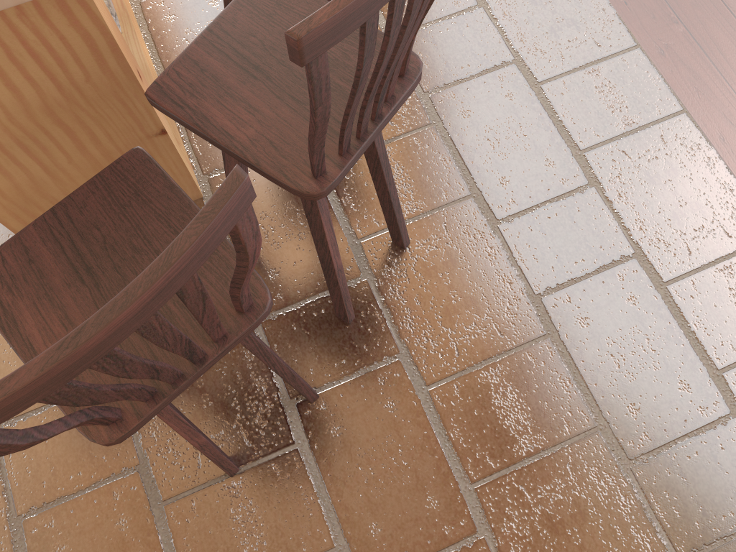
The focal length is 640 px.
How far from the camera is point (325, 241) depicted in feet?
5.00

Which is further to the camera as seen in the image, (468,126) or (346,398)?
(468,126)

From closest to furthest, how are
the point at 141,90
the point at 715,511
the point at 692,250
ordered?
1. the point at 141,90
2. the point at 715,511
3. the point at 692,250

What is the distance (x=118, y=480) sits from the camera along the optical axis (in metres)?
1.81

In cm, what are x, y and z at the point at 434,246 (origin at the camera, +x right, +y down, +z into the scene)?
(21, -9, 205)

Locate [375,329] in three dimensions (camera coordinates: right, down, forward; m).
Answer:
(0.02, 0.16, 1.96)

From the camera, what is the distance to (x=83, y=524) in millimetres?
1775

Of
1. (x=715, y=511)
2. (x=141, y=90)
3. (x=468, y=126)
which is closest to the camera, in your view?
(x=141, y=90)

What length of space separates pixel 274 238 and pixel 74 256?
966mm

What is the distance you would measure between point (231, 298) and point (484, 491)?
3.62ft

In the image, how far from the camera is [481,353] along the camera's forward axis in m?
1.93

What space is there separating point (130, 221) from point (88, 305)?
0.55 feet

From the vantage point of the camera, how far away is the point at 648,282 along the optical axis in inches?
78.5

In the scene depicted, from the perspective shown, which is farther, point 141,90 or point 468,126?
point 468,126

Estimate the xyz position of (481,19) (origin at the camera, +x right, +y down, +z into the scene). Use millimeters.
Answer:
(421, -949, 2355)

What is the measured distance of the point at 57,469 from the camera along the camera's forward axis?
183 cm

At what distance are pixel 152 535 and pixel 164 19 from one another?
1.79m

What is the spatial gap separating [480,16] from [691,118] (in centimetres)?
83

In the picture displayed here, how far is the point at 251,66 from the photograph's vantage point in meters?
1.26

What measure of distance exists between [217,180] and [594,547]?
160 centimetres

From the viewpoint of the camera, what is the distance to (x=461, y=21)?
7.73 ft

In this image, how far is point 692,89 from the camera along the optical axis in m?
2.24

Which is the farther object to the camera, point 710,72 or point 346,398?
point 710,72
